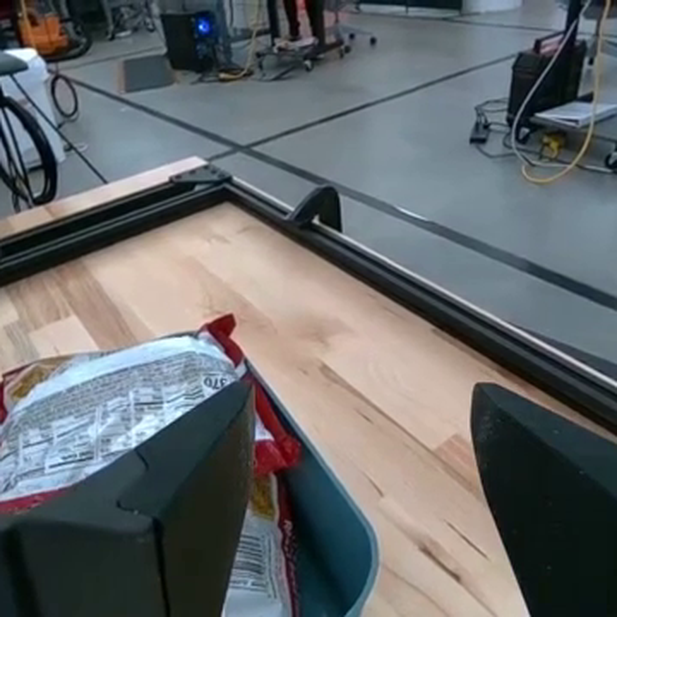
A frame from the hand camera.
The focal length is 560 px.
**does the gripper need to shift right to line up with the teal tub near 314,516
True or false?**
false

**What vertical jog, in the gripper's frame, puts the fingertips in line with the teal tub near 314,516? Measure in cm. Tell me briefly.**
Shift 14 centimeters down to line up.

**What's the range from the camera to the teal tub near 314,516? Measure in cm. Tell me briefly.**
28 centimeters or so.

